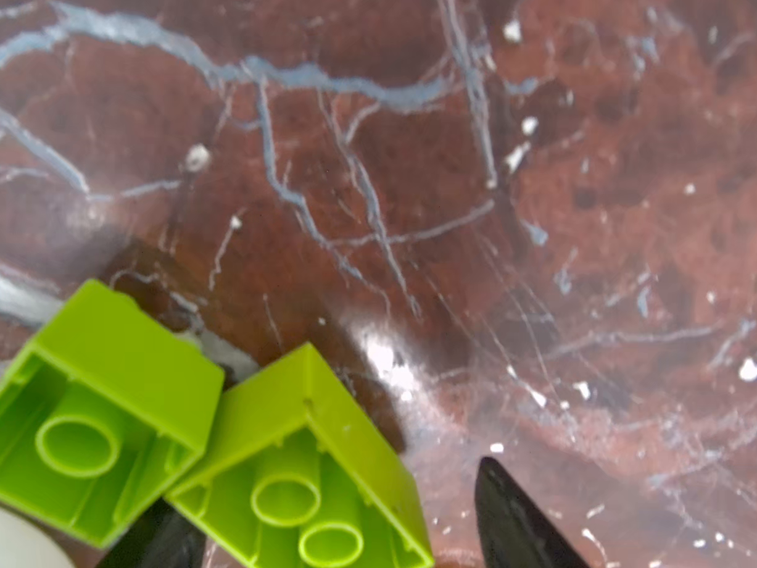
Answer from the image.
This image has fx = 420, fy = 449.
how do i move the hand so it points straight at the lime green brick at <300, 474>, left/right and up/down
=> Left 0.3 inches / up 0.7 inches
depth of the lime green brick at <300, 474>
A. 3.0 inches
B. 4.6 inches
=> A
